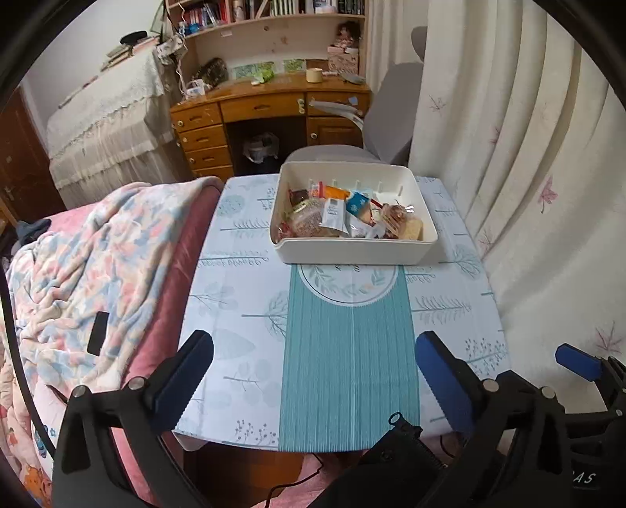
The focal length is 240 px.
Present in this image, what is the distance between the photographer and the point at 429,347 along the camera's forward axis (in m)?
0.095

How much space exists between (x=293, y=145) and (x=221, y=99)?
0.756m

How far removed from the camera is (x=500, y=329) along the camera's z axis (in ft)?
1.255

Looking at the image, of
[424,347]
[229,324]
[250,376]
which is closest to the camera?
[424,347]

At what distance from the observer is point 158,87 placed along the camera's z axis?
959mm

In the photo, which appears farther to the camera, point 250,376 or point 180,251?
point 180,251

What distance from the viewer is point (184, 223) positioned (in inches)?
29.09

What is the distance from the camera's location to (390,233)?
0.433 metres

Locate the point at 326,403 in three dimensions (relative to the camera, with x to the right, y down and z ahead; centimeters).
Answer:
(2.4, 22.2, 34.0)

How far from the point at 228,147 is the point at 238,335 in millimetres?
1332

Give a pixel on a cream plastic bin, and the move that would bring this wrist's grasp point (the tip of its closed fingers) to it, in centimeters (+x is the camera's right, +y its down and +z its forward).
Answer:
[352, 252], offset (7.5, -5.9, 30.9)

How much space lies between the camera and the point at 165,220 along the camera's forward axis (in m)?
0.709

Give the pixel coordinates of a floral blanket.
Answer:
(78,273)

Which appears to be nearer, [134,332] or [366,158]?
[134,332]

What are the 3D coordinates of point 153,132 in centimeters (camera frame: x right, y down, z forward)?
(-98.8, -83.1, 109.9)

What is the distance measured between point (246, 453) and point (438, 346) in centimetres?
107.6

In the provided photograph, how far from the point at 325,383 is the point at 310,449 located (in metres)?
0.117

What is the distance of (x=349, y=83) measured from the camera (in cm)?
108.8

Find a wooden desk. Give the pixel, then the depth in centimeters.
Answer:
(266, 109), 112.7 centimeters

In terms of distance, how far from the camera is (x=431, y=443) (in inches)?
11.59
